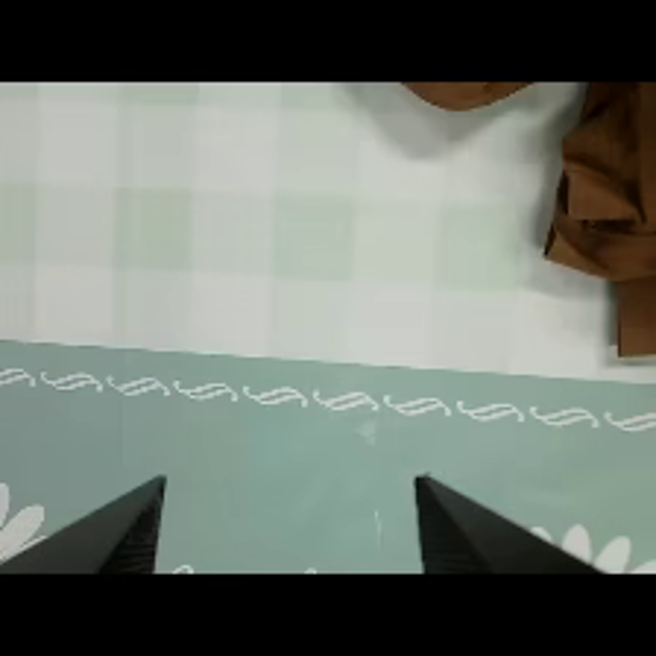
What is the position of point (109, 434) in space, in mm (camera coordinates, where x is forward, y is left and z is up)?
(361, 94, -38)

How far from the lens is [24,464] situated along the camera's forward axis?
367 millimetres

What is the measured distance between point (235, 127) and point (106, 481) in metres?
0.198

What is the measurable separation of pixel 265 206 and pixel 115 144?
0.083 m

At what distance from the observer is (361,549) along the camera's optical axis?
13.96 inches

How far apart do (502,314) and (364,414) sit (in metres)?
0.085

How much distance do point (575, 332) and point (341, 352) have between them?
11.6cm

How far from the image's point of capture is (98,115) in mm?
342

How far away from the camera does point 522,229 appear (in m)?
0.330

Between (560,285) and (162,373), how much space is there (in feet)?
0.679

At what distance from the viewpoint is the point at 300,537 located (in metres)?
0.357

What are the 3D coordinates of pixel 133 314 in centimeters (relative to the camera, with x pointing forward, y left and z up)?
(35.3, 8.0, 2.6)

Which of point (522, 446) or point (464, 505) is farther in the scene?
point (522, 446)

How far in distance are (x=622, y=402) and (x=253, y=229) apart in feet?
0.669

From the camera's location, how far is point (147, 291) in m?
0.350

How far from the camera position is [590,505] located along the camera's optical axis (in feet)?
1.119

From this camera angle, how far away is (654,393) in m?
0.333

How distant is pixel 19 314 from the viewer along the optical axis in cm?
35.8

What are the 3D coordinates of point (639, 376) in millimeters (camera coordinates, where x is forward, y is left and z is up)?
(333, -175, -6)

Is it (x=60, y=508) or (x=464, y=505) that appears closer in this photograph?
(x=464, y=505)
